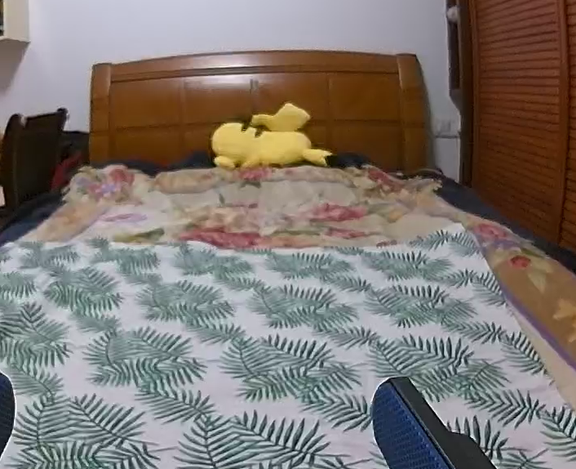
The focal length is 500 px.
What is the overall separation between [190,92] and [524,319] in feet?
5.576

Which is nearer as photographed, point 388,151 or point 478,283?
point 478,283

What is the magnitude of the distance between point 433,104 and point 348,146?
19.14 inches

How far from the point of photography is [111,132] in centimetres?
205.2

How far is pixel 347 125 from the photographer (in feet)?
6.753

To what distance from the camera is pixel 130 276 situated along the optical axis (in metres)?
0.972

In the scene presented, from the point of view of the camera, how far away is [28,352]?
656mm

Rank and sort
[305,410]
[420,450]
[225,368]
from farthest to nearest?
[225,368] > [305,410] > [420,450]

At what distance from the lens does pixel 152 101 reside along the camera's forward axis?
6.736ft

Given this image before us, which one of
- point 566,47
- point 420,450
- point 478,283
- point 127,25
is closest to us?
point 420,450

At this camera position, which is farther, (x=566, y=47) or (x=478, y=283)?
(x=566, y=47)

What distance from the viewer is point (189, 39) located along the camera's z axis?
6.827 ft

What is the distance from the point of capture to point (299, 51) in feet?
6.782

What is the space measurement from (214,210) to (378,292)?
808mm

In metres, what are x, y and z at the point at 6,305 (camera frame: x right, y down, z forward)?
(-0.498, 0.130, 0.791)

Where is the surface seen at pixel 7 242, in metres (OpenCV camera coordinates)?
(-0.762, 0.021, 1.222)

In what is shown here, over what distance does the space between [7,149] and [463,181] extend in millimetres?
1611

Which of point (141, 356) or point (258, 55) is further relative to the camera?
point (258, 55)

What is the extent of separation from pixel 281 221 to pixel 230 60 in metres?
0.973

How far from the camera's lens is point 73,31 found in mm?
2038

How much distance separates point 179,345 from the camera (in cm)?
72.2

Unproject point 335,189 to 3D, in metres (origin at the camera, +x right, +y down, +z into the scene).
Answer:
(0.164, -0.153, 1.702)

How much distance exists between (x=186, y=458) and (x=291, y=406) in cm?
14.8
